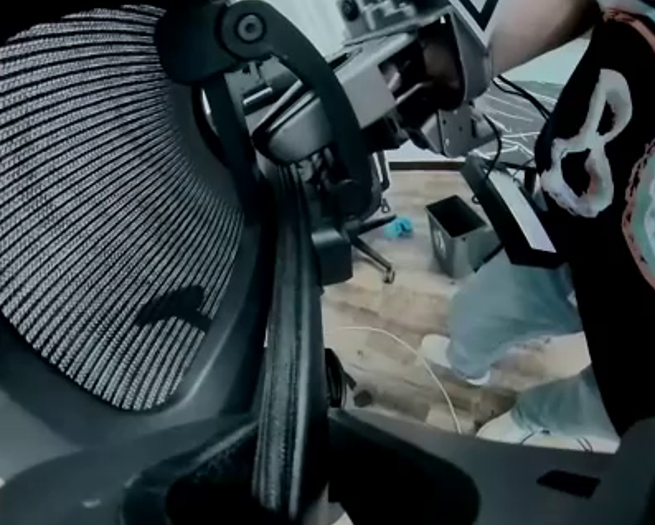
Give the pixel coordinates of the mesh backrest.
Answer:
[84, 213]

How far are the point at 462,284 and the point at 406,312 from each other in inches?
11.76

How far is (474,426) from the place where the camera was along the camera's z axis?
2.334ft

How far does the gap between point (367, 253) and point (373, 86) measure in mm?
1169

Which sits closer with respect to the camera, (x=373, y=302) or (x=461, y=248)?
(x=461, y=248)

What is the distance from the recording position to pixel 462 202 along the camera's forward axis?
106.9 cm

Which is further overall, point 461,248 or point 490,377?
point 461,248

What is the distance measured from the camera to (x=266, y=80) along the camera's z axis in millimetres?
605

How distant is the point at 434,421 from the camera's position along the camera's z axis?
2.512 feet

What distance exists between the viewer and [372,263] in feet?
4.504

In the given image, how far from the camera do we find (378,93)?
12.3 cm

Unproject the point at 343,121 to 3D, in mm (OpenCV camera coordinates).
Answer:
(10, -74, 125)

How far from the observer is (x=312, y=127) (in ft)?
0.420

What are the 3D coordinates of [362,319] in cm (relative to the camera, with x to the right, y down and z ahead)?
(16.6, 26.5, 115.1)

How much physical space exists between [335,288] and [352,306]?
0.160m

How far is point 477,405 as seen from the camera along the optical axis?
2.482 feet

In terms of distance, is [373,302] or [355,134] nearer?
[355,134]

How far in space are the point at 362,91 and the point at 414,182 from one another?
1.809m
